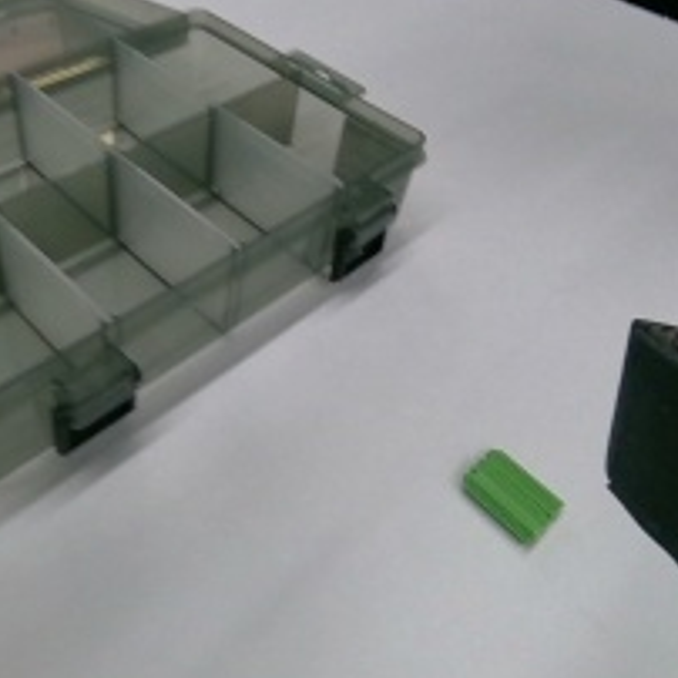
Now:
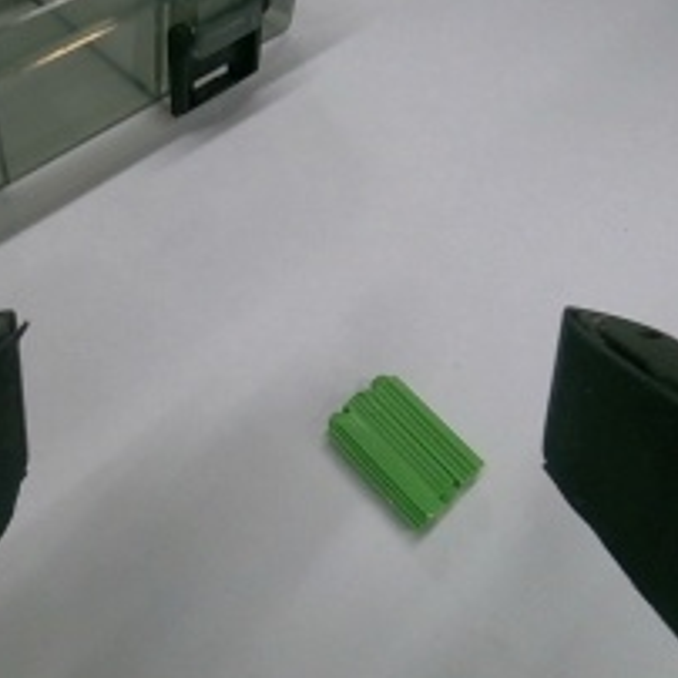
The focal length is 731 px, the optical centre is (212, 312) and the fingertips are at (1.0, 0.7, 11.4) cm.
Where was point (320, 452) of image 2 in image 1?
[458, 497]
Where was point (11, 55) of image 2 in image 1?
[261, 255]
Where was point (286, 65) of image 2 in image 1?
[396, 245]
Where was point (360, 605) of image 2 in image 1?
[496, 591]
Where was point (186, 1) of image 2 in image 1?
[348, 215]
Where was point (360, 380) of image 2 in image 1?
[479, 452]
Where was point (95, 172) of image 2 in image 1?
[284, 320]
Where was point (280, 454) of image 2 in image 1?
[433, 499]
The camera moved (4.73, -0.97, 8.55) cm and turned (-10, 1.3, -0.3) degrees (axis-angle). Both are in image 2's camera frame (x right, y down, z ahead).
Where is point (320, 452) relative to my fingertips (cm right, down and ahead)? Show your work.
Match in image 1: (458, 497)
Lens distortion: small
Corrected for the turn = (458, 497) rotated by (10, -1.3, 0.3) degrees = (432, 366)
Parallax in x = 432 - 320 = 112 px
Pixels from centre = 432 - 212 = 220 px
Depth = (focal length · move right - pixels from centre · move ahead) / parallax = (731 · 4.73 - 220 · 8.55) / 112 = (3457.63 - 1881) / 112 = 1576.63 / 112 = 14.1 cm
Right of the camera = (x - centre x) · depth / focal length = (320 - 212) · 14.1 / 731 = 2.1 cm
Down from the camera = (y - centre y) · depth / focal length = (452 - 312) · 14.1 / 731 = 2.7 cm
From the fingertips = (right, down, depth) - fingertips = (2.1, 2.7, 14.1) - (1.0, 0.7, 11.4) = (1.1, 2.0, 2.7) cm
Between the fingers? no
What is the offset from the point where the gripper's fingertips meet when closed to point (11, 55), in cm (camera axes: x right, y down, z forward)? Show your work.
Match in image 1: (261, 255)
Lens distortion: small
Corrected for the turn = (261, 255) rotated by (10, -1.3, 0.3) degrees = (246, 124)
Parallax in x = 246 - 11 = 235 px
Pixels from centre = 246 - 212 = 34 px
Depth = (focal length · move right - pixels from centre · move ahead) / parallax = (731 · 4.73 - 34 · 8.55) / 235 = (3457.63 - 290.7) / 235 = 3166.93 / 235 = 13.5 cm
Right of the camera = (x - centre x) · depth / focal length = (11 - 212) · 13.5 / 731 = -3.7 cm
Down from the camera = (y - centre y) · depth / focal length = (55 - 312) · 13.5 / 731 = -4.7 cm
From the fingertips = (right, down, depth) - fingertips = (-3.7, -4.7, 13.5) - (1.0, 0.7, 11.4) = (-4.7, -5.4, 2.1) cm
Between the fingers? no
